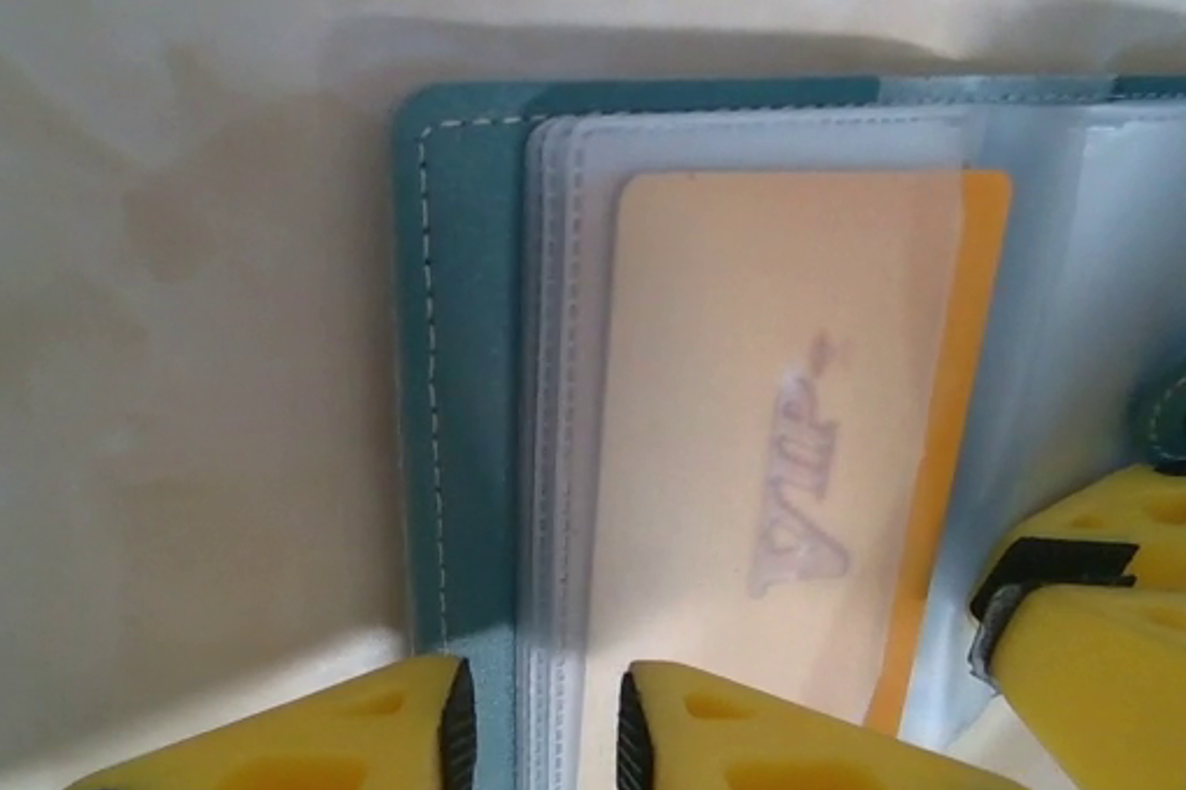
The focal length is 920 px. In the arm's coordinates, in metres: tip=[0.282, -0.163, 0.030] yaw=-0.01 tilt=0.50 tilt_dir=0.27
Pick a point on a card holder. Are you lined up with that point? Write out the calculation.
Card holder: pixel (445, 407)
Where the gripper would land: (497, 637)
Gap right in the image: about -0.004 m
Gap up in the image: about 0.029 m
Image right, in the arm's axes = (cos(yaw), sin(yaw)) = (cos(-0.01), sin(-0.01)) = (1.000, -0.010)
Image up, in the arm's axes = (-sin(yaw), cos(yaw)) = (0.010, 1.000)
Move = gap right * image right + gap up * image up = -0.004 * (1.000, -0.010) + 0.029 * (0.010, 1.000) = (-0.004, 0.029) m
Goal = tip + move = (0.282, -0.163) + (-0.004, 0.029) = (0.278, -0.134) m
Length of the move = sqrt((-0.004)^2 + 0.029^2) = 0.029 m
Lined up (within 0.02 m)? 0.029 >= 0.02, so no
